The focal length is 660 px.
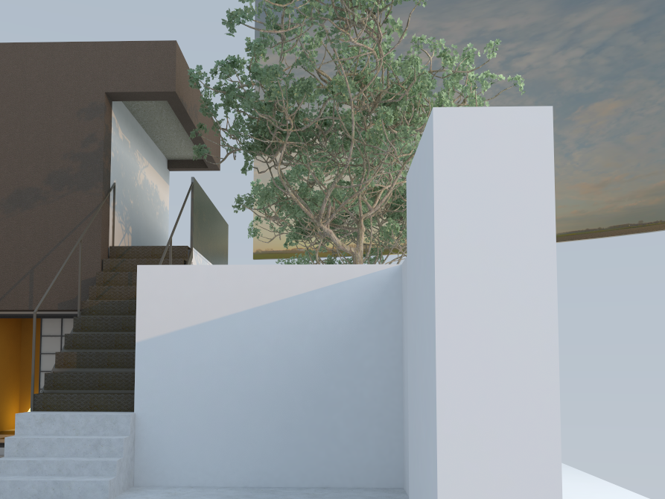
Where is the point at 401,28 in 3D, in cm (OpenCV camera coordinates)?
(72, -231, 727)

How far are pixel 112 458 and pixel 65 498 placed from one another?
549mm

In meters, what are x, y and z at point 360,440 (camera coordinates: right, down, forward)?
(0.29, 1.91, 6.42)

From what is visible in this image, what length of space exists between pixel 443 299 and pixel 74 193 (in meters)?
7.64

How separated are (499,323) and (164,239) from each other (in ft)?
34.5

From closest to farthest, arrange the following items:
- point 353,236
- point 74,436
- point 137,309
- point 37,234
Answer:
point 74,436, point 137,309, point 37,234, point 353,236

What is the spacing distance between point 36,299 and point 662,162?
51.0ft

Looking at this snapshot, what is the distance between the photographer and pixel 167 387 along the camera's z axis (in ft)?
21.4

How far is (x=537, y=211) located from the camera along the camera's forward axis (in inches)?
107

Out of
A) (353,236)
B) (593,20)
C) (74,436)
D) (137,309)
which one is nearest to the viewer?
(74,436)

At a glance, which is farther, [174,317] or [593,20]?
[593,20]

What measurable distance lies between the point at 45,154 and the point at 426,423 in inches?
315

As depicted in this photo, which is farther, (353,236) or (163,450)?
(353,236)

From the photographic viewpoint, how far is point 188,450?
6.40 meters

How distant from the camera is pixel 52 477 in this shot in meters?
5.75

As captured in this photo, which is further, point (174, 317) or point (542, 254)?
point (174, 317)

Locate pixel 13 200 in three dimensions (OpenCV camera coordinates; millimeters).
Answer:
(-4389, -670, 9065)

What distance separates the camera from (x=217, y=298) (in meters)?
6.68

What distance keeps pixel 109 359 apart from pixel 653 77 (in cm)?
1637

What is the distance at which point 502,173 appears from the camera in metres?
2.74

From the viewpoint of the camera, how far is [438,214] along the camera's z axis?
2.71 metres

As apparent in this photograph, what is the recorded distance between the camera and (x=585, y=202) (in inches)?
731

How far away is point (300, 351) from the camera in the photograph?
6585 millimetres
